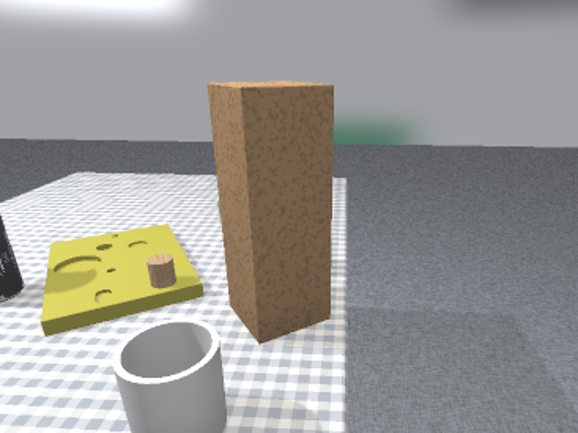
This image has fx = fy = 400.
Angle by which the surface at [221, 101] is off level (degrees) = 90
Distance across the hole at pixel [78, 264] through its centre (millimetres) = 51
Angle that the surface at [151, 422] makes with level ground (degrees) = 89
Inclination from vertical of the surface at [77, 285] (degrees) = 90
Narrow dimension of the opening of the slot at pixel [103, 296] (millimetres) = 16
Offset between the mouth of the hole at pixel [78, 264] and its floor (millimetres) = 7
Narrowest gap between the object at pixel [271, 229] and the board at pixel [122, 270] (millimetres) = 39
